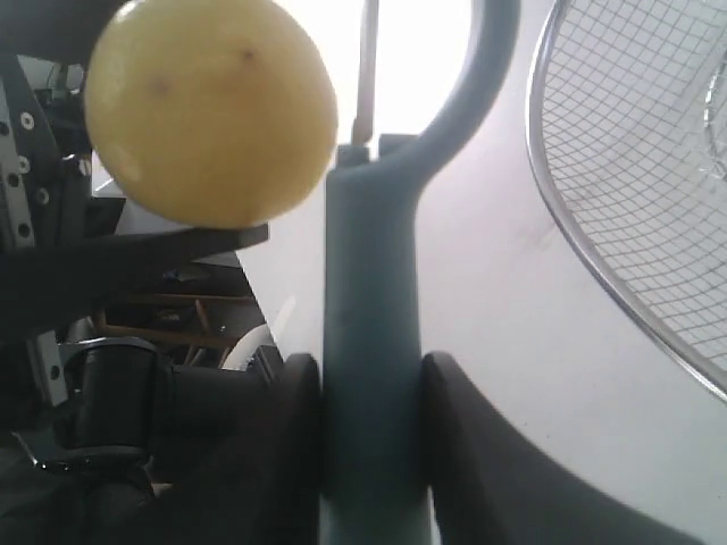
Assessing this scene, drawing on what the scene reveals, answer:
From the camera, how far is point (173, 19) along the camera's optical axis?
0.386ft

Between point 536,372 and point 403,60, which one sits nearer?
point 536,372

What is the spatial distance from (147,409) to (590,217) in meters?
0.339

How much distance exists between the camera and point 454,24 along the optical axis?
0.427 meters

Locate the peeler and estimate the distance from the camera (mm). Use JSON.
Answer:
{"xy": [374, 342], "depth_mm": 102}

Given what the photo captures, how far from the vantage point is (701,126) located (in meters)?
0.250

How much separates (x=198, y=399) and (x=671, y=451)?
34.2cm

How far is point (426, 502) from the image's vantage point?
10.1cm

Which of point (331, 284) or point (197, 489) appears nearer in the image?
point (197, 489)

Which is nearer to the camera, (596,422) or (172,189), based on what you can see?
(172,189)

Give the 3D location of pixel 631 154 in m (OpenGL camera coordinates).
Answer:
(0.132, 0.045, -0.277)

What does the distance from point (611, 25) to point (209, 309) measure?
1972 mm

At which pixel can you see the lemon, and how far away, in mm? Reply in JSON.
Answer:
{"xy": [209, 109], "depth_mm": 120}

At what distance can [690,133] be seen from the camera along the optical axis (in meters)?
0.254

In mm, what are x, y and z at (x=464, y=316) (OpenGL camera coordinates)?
(63, -42, -345)

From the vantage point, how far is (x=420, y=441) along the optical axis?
0.103 m

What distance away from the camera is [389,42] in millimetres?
507

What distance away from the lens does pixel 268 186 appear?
132 millimetres

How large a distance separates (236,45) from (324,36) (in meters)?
0.550
